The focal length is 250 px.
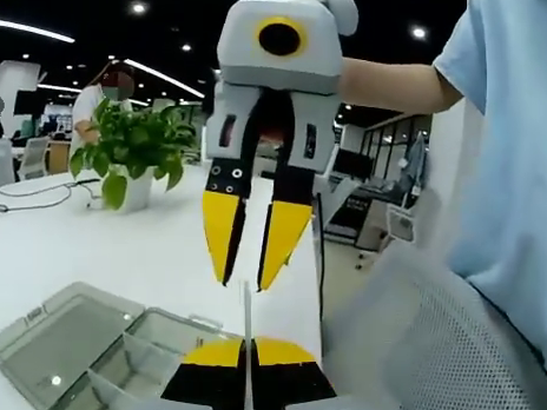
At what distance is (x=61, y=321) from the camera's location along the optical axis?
0.165 m

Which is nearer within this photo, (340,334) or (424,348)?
(424,348)

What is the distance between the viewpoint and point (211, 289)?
349 millimetres

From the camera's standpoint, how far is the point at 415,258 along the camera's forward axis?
0.251 meters

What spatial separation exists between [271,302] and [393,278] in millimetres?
180

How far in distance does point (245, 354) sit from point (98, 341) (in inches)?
7.02

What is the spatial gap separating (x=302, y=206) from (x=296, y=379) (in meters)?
0.084

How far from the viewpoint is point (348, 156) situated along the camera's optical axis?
12.472ft

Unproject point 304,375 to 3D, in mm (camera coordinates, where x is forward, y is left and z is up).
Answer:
(68, -12, -56)

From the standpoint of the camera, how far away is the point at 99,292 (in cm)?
22.2

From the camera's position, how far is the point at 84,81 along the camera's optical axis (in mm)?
3509

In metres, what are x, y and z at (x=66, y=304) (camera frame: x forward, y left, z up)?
(0.189, 0.230, -0.107)

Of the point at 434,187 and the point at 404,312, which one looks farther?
the point at 434,187

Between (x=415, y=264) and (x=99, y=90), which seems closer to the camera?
(x=415, y=264)

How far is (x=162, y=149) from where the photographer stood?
1.872ft

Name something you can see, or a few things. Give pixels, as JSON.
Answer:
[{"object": "clear divider", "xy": [248, 313]}]

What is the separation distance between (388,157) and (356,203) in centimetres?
266.8

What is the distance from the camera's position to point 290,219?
127mm
